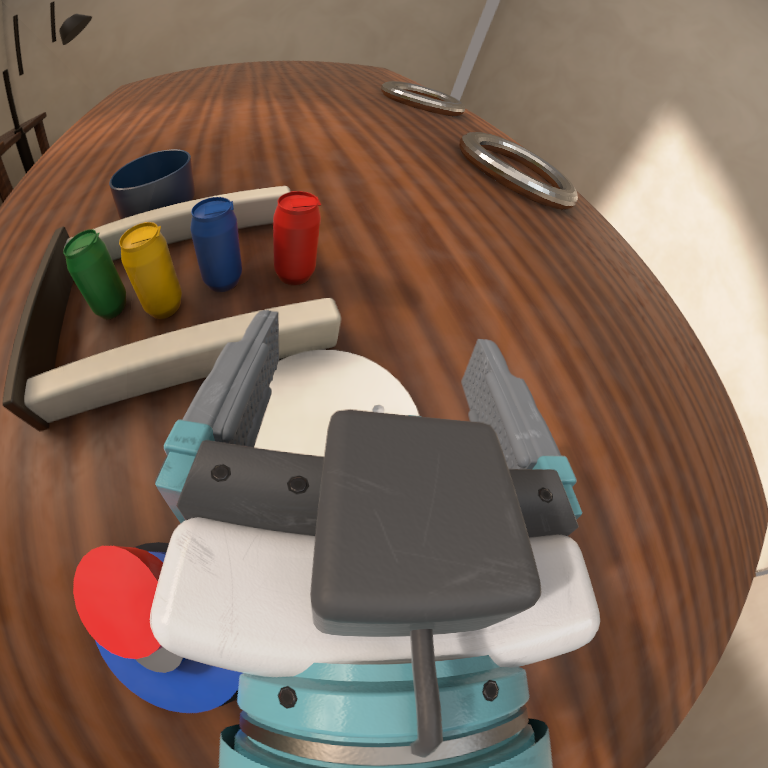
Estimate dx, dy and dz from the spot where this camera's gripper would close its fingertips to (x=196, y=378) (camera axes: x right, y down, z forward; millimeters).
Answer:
(-140, 13, 66)

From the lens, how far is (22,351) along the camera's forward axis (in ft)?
0.470

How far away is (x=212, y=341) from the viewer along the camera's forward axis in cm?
20.4

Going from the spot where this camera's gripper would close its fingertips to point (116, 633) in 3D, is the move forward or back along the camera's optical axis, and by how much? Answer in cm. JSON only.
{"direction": "back", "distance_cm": 9.3}

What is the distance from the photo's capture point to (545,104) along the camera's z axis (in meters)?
1.827

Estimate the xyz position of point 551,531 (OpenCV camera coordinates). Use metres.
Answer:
(0.040, 0.035, 0.066)

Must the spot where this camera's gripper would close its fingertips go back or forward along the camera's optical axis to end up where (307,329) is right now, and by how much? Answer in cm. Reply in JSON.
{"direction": "forward", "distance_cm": 7.4}

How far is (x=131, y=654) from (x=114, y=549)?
41 mm

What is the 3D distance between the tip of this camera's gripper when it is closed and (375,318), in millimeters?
145

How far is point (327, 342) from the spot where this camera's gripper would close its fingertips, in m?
0.109

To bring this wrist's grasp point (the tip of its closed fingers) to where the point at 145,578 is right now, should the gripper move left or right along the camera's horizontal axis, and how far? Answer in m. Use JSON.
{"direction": "left", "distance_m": 0.080}

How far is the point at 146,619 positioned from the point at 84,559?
0.033 meters

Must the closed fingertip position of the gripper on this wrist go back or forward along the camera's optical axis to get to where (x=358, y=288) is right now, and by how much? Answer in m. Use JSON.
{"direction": "forward", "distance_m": 0.152}

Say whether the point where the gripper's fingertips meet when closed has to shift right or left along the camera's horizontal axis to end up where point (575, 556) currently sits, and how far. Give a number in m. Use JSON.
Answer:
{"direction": "right", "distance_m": 0.048}

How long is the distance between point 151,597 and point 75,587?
3.7 centimetres

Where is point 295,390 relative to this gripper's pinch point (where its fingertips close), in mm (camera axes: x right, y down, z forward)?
(-62, 22, 81)

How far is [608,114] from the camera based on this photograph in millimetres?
1411

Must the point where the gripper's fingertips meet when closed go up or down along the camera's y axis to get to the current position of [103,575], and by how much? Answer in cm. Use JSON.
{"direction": "down", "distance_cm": 8.7}

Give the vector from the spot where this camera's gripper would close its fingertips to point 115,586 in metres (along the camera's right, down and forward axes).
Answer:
(-0.093, 0.090, -0.084)

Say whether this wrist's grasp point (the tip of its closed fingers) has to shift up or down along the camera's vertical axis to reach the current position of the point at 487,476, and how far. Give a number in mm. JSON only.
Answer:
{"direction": "down", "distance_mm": 32}
